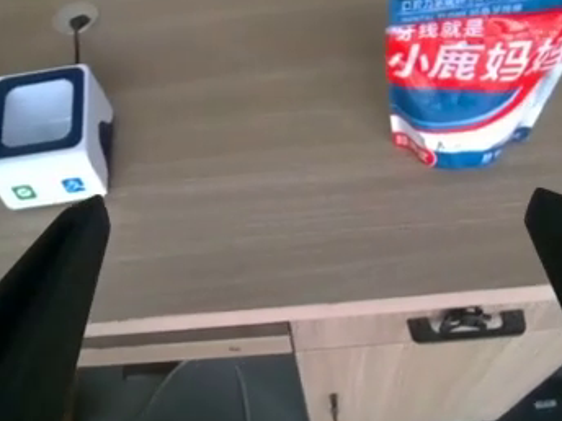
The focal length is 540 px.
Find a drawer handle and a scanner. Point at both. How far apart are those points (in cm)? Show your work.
Drawer handle: pixel (468, 325), depth ≈ 47.7 cm
Scanner: pixel (44, 139), depth ≈ 46.3 cm
Offset across the image ≈ 40.8 cm
Depth offset = 47.7 - 46.3 = 1.4 cm
Straight-line distance = sqrt(offset across the image^2 + depth offset^2) = sqrt(40.8^2 + 1.4^2) = 40.8 cm
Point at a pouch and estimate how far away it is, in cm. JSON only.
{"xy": [481, 53], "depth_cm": 39.5}
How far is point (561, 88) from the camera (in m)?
0.52
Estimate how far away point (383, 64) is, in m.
0.56
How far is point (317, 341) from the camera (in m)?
0.54
